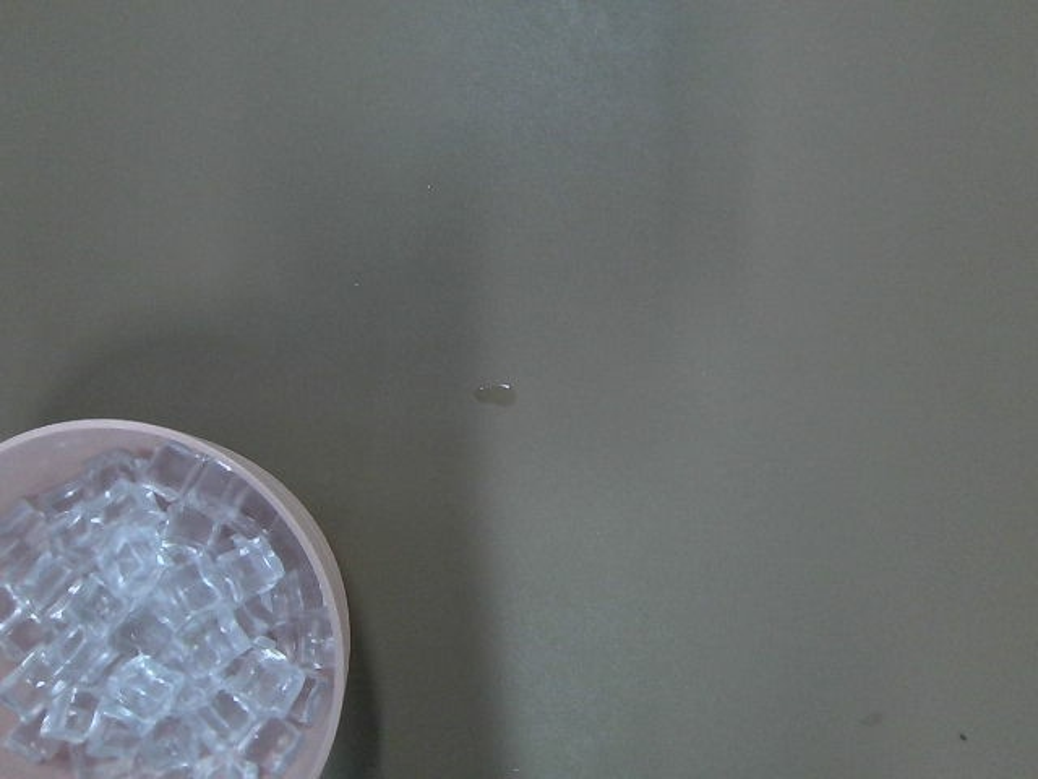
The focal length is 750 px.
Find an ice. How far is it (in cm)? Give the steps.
Location: (70, 713)
Endpoints: (50, 705), (91, 722)
Span in the image = √((91 - 50)² + (722 - 705)²) = 44 px
Real span ≈ 2.1 cm
Depth = focal length × real span / span in the image = 750 × 2.1 / 44 = 35.8 cm
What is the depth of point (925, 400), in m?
0.386
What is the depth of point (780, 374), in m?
0.389
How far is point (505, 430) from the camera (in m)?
0.396
